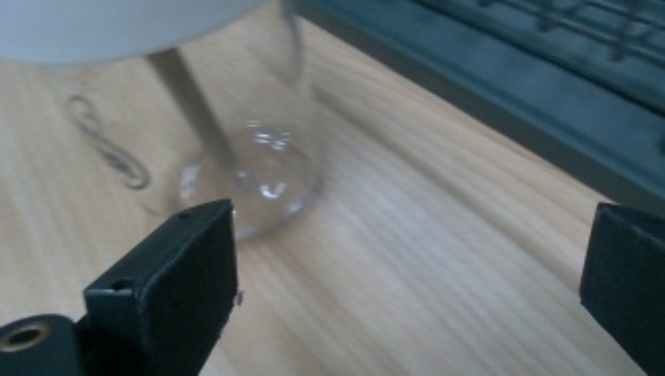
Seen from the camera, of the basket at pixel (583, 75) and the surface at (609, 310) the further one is the basket at pixel (583, 75).
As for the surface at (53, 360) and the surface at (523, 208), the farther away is the surface at (523, 208).
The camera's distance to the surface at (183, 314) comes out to 7.3 cm.
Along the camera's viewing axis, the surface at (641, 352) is 7.3 cm out.
